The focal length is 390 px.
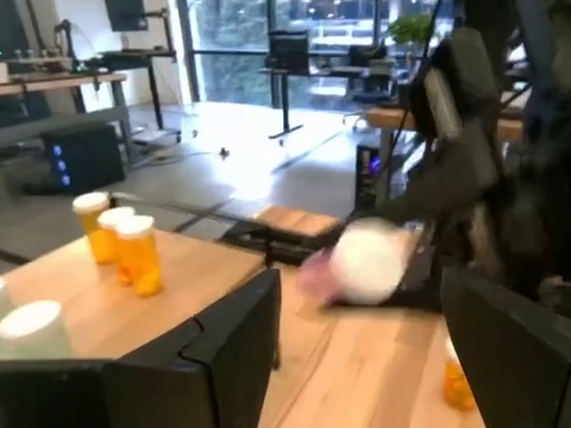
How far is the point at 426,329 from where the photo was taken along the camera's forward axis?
1.534 ft

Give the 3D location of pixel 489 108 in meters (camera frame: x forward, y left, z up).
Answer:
(0.167, -0.094, 0.048)

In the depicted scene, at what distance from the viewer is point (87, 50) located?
359.3cm

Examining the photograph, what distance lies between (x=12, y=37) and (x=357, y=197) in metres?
2.736

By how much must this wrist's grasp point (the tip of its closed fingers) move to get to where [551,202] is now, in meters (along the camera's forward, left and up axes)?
(0.040, -0.088, 0.025)

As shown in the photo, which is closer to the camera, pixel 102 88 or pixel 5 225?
pixel 5 225

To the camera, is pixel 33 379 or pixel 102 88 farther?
pixel 102 88

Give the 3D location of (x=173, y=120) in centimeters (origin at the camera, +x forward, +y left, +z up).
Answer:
(459.9, 127.6, 107.6)

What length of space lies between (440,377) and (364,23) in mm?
4236

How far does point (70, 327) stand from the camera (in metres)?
0.294

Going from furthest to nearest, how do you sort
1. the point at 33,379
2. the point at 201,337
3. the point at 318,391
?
the point at 318,391 → the point at 201,337 → the point at 33,379

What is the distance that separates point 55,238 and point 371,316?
2400mm

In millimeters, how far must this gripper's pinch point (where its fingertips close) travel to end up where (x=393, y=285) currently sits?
36

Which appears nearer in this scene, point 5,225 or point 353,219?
point 353,219

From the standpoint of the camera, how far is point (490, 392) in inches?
3.01

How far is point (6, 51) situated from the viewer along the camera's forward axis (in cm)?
293.8

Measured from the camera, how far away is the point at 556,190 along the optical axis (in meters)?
0.147

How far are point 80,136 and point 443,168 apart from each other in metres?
3.198

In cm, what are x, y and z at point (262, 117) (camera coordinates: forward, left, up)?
(466.1, 25.9, 115.5)

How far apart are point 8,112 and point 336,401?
3383mm

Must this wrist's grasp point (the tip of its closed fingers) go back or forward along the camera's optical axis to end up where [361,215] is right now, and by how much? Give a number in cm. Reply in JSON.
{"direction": "forward", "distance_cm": 5.7}

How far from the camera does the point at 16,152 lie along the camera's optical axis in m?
3.024

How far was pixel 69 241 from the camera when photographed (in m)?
2.368

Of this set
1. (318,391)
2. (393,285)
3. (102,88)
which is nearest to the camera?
(393,285)

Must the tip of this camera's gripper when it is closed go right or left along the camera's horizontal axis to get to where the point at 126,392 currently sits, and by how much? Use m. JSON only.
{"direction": "left", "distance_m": 0.038}

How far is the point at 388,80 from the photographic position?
384.0cm

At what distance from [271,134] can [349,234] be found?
428.3 centimetres
